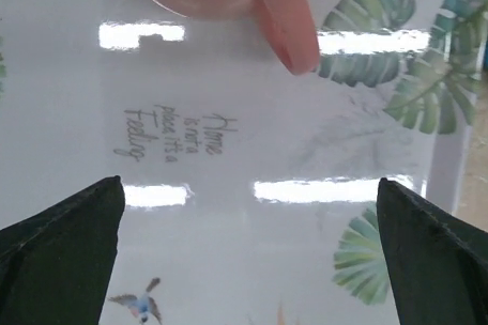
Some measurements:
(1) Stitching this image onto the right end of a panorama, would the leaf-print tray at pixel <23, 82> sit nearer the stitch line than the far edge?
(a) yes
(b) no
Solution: (a) yes
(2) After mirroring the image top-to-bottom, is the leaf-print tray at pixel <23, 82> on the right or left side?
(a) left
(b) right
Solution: (a) left
